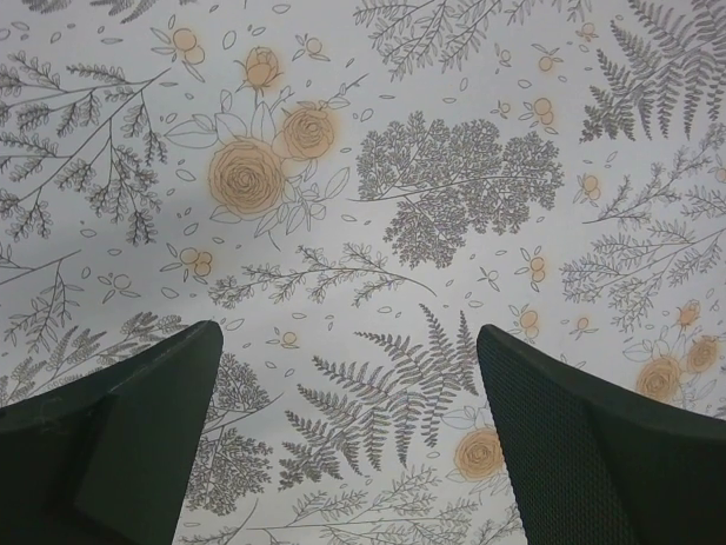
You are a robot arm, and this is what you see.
1. How far is pixel (539, 278) from where the picture was taken (centimeters)?
30.1cm
2. Does pixel (84, 380) lie farther from the camera than pixel (70, 510)? Reply YES or NO.
YES
3. i need the depth for pixel (530, 174)
Use centimeters.
28.5cm
4. How far from the camera would you say pixel (551, 381) is (centimeters)?
9.6cm
5. Please tell me the depth of pixel (67, 123) as seen from the camera. Use centimeters.
21.7cm
